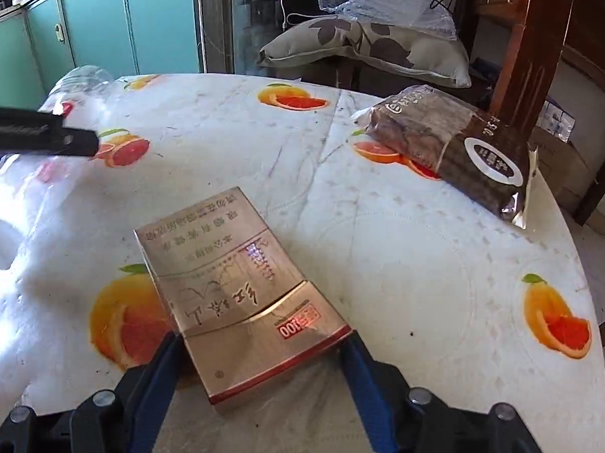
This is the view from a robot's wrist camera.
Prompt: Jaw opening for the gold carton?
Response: Around 2.0 in

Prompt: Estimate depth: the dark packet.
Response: Around 6.7 in

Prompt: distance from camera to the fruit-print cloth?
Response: Around 5.8 in

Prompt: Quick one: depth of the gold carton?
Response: Around 4.3 in

